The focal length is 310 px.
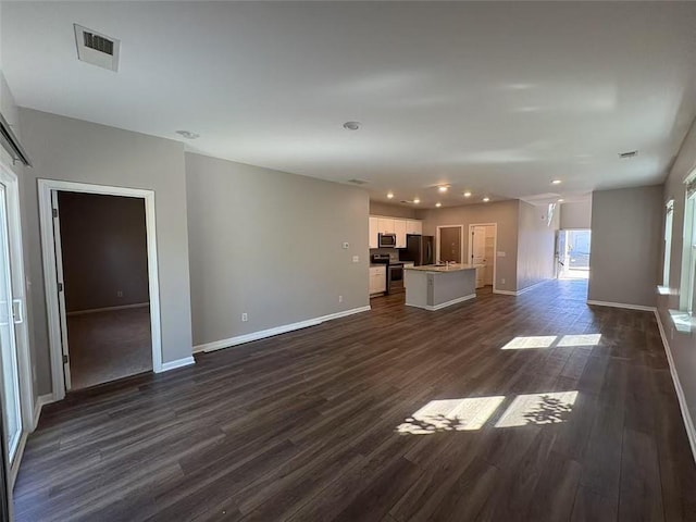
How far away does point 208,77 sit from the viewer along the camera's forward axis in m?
2.23

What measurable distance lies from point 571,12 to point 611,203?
7150 millimetres

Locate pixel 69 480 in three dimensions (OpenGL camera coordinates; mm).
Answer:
(-1807, -1420, -1980)

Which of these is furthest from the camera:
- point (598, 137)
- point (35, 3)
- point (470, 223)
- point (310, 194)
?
point (470, 223)

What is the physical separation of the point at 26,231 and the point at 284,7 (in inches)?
119

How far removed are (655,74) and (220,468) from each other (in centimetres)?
407

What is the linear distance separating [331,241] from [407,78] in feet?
13.0

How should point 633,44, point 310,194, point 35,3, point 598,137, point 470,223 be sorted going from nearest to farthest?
1. point 35,3
2. point 633,44
3. point 598,137
4. point 310,194
5. point 470,223

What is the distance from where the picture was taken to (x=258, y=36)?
178 centimetres

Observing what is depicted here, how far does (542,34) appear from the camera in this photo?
1735 millimetres

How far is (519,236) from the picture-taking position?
8.67m

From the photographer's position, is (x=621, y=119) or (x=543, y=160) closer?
(x=621, y=119)

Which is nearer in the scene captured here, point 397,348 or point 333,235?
point 397,348

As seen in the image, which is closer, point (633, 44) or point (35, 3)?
point (35, 3)

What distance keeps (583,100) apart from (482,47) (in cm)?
135

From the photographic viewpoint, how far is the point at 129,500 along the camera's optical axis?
5.95 ft

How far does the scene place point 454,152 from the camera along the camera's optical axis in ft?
13.3

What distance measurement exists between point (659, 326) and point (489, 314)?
8.65 feet

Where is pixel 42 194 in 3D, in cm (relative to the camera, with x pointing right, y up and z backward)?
(-285, 62, -285)

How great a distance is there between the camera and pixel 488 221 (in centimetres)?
923

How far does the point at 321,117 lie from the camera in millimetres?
2938

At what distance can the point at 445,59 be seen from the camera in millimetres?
1984

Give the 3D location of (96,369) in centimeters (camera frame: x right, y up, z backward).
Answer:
(-305, -131, -370)
